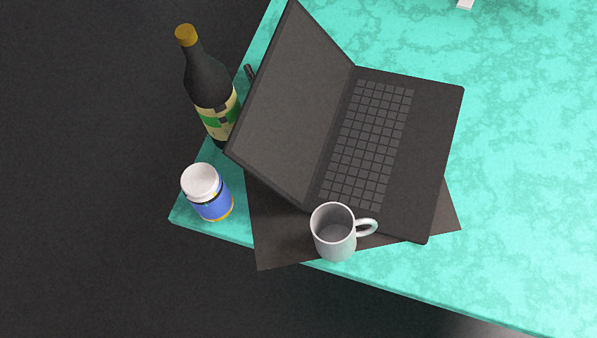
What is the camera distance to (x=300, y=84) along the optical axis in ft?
3.162

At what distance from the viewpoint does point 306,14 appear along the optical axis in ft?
3.233

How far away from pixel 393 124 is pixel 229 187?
1.073ft

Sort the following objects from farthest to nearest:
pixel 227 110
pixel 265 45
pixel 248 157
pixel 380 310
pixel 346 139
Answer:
pixel 380 310
pixel 265 45
pixel 346 139
pixel 227 110
pixel 248 157

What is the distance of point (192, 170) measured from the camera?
2.957 feet

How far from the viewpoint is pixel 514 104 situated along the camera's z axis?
40.01 inches

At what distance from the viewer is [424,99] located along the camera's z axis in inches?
40.51

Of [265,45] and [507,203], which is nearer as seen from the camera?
[507,203]

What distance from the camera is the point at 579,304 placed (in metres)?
0.846

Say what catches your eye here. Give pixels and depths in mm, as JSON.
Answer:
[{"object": "jar", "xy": [206, 191], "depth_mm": 881}, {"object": "mug", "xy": [336, 229], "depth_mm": 943}, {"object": "laptop", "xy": [345, 131], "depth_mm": 1018}, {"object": "bottle", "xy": [208, 86], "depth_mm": 867}]

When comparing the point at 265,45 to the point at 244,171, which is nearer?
the point at 244,171

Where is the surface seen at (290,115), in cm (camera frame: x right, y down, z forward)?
(-1.4, -9.4, 94.2)

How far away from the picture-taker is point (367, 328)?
1509mm

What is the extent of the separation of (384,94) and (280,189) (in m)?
0.294

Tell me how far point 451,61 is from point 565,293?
48.0 centimetres

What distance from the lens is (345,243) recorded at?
845 mm

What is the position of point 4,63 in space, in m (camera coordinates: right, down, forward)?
(-1.148, -0.414, 2.112)

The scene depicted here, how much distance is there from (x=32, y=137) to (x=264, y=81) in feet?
4.498
